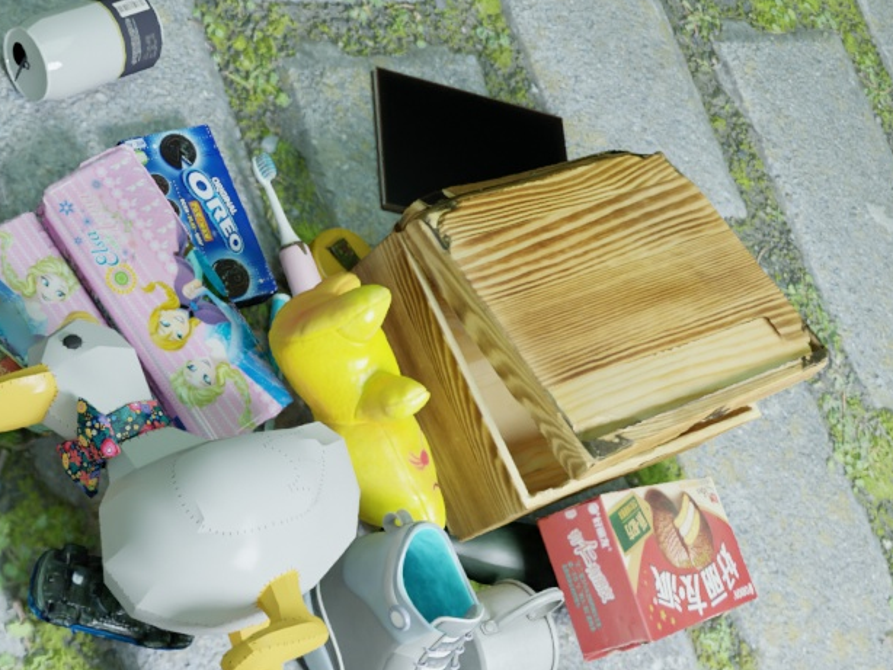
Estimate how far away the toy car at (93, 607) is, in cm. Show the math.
Opposite edges: (28, 584), (192, 638)
True size ≈ 11.6 cm
Size in pixels = sqrt((192 - 28)^2 + (638 - 584)^2) = 173 px
Focal length ≈ 1330 px
Distance from the camera = focal length * true size / size in pixels = 1330 * 11.6 / 173 = 89.2 cm
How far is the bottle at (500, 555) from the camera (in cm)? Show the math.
Opposite edges: (467, 576), (545, 549)
True size ≈ 6.5 cm
Size in pixels = sqrt((545 - 467)^2 + (576 - 549)^2) = 83 px
Distance from the camera = focal length * true size / size in pixels = 1330 * 6.5 / 83 = 104.2 cm
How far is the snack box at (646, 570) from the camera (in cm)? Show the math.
Opposite edges: (559, 588), (732, 528)
True size ≈ 14.5 cm
Size in pixels = sqrt((732 - 559)^2 + (588 - 528)^2) = 183 px
Distance from the camera = focal length * true size / size in pixels = 1330 * 14.5 / 183 = 105.4 cm
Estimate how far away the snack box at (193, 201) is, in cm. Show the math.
Opposite edges: (162, 131), (264, 299)
True size ≈ 15.3 cm
Size in pixels = sqrt((264 - 162)^2 + (299 - 131)^2) = 197 px
Distance from the camera = focal length * true size / size in pixels = 1330 * 15.3 / 197 = 103.3 cm
